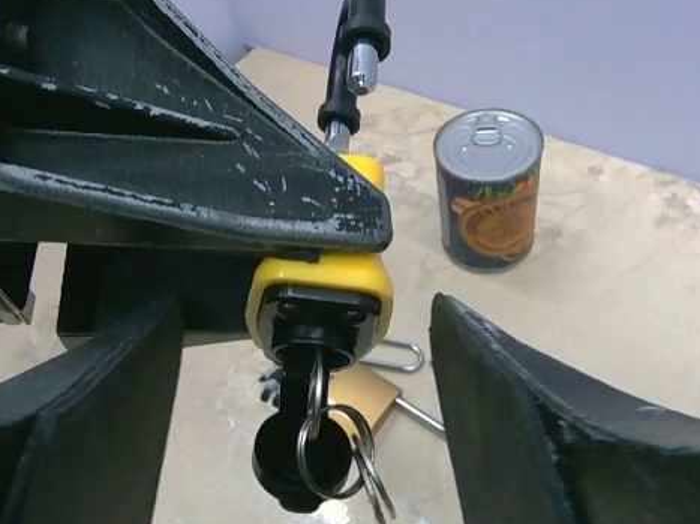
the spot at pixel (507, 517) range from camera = 0.095m.
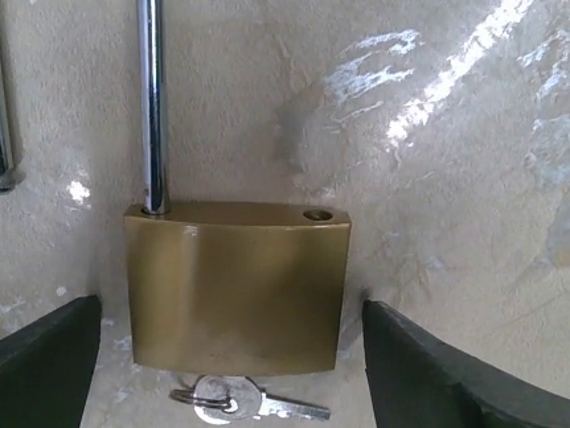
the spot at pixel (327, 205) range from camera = 0.141m.
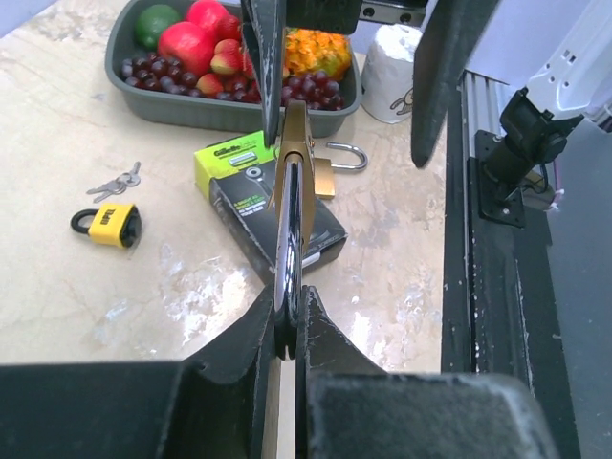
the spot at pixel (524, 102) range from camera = 0.492m.
